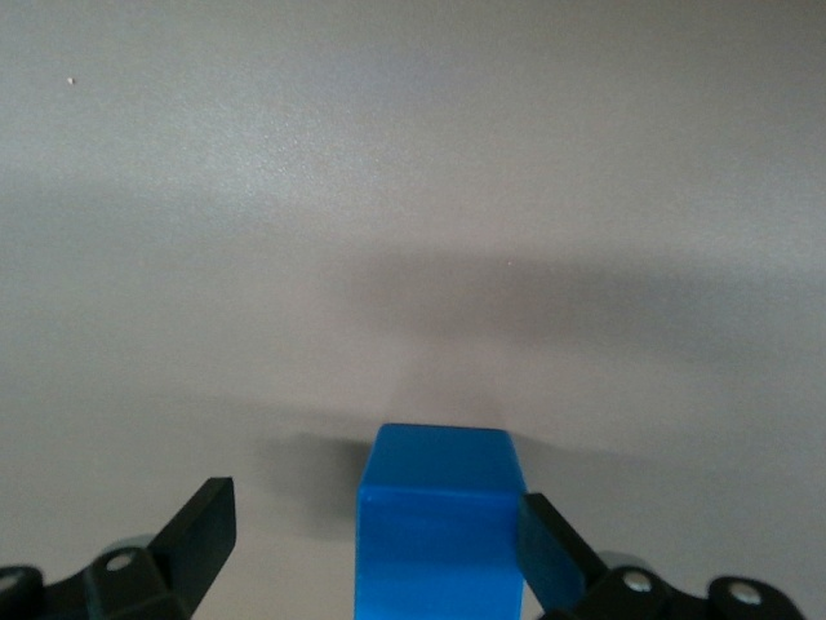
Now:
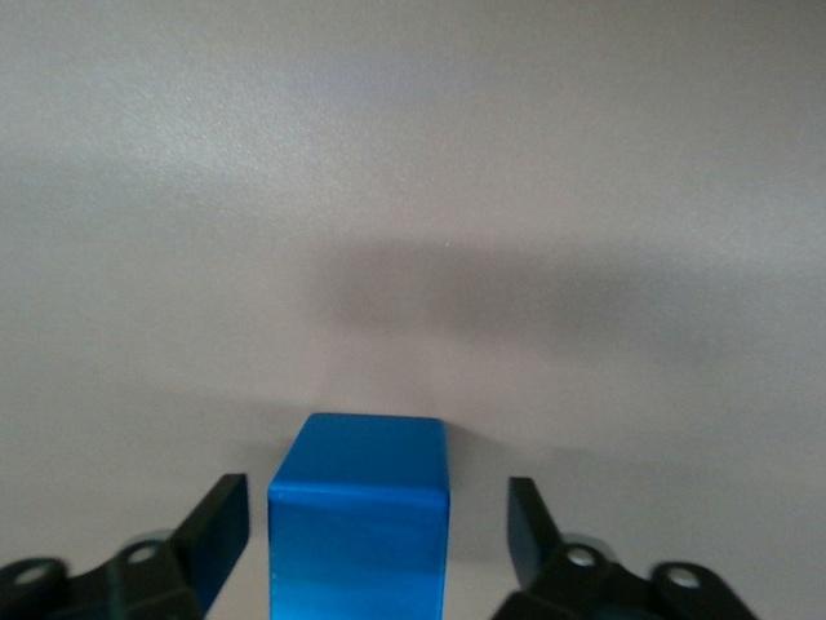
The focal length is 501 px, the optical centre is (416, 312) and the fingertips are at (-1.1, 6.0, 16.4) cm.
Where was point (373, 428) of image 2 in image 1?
[445, 438]
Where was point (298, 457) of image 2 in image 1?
[379, 464]
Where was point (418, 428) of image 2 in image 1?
[489, 438]
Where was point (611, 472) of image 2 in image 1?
[674, 481]
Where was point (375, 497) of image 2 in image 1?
[457, 503]
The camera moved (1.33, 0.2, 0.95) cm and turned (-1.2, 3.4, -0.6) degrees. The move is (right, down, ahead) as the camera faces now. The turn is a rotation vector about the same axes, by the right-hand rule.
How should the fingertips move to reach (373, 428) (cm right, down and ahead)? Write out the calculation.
Match in image 1: (445, 438)
Lens distortion: small
With the camera's turn undone = (445, 438) rotated by (1.2, -3.4, 0.6) degrees = (414, 427)
Shift in x = 414 - 373 = 41 px
Pixels from centre = 414 - 416 = -2 px
Depth = (focal length · move right - pixels from centre · move ahead) / shift = (501 · 1.33 - (-2) · 0.95) / 41 = (666.33 - (-1.9)) / 41 = 668.23 / 41 = 16.3 cm
Right of the camera = (x - centre x) · depth / focal length = (373 - 416) · 16.3 / 501 = -1.4 cm
Down from the camera = (y - centre y) · depth / focal length = (428 - 312) · 16.3 / 501 = 3.8 cm
Offset = (right, down, depth) - fingertips = (-1.4, 3.8, 16.3) - (-1.1, 6.0, 16.4) = (-0.3, -2.2, -0.1) cm
Between the fingers? no
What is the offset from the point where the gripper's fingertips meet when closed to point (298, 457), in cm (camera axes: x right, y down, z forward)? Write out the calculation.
Match in image 1: (379, 464)
Lens distortion: small
With the camera's turn undone = (379, 464) rotated by (1.2, -3.4, 0.6) degrees = (348, 453)
Shift in x = 348 - 298 = 50 px
Pixels from centre = 348 - 416 = -68 px
Depth = (focal length · move right - pixels from centre · move ahead) / shift = (501 · 1.33 - (-68) · 0.95) / 50 = (666.33 - (-64.6)) / 50 = 730.93 / 50 = 14.6 cm
Right of the camera = (x - centre x) · depth / focal length = (298 - 416) · 14.6 / 501 = -3.4 cm
Down from the camera = (y - centre y) · depth / focal length = (457 - 312) · 14.6 / 501 = 4.2 cm
Offset = (right, down, depth) - fingertips = (-3.4, 4.2, 14.6) - (-1.1, 6.0, 16.4) = (-2.3, -1.8, -1.8) cm
Between the fingers? no
